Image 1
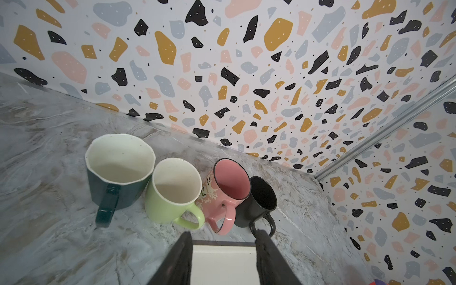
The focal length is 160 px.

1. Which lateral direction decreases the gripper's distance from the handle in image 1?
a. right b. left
b
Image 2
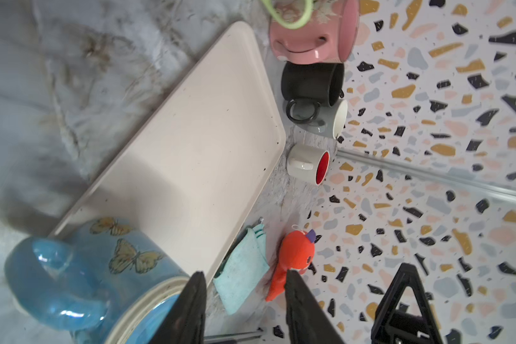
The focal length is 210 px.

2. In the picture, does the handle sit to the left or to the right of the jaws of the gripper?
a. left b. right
a
